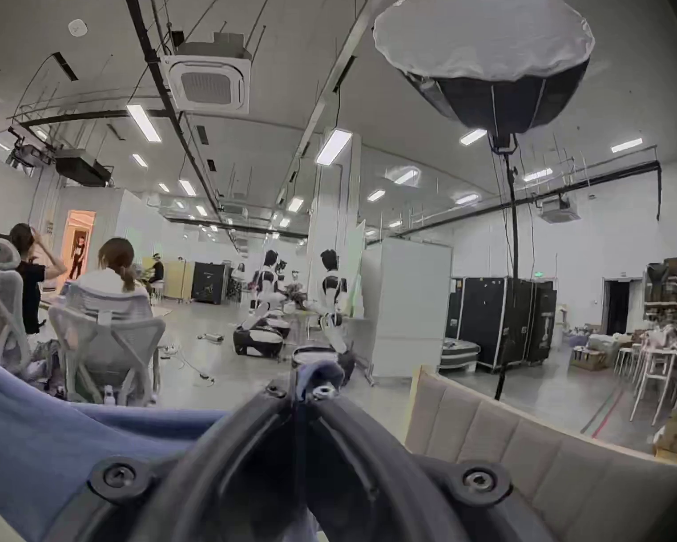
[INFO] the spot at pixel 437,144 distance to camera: 5.79 m
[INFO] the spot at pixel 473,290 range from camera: 3.89 m
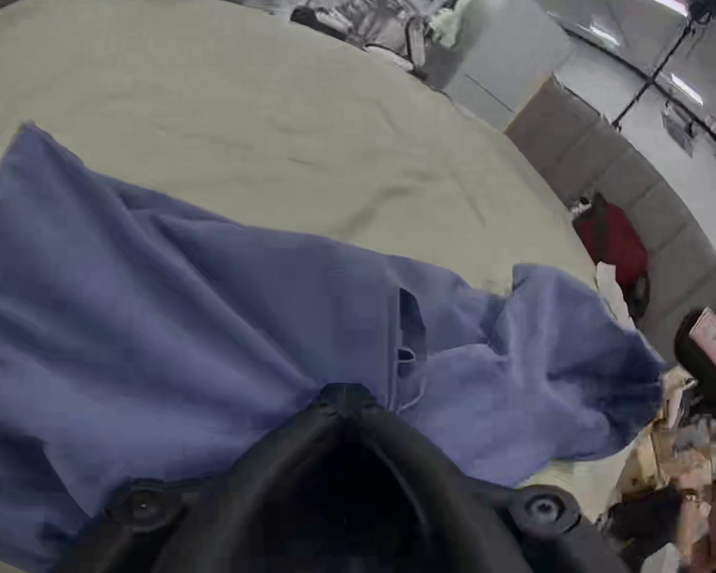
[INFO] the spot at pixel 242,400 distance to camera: 0.10 m
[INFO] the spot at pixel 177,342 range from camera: 0.09 m
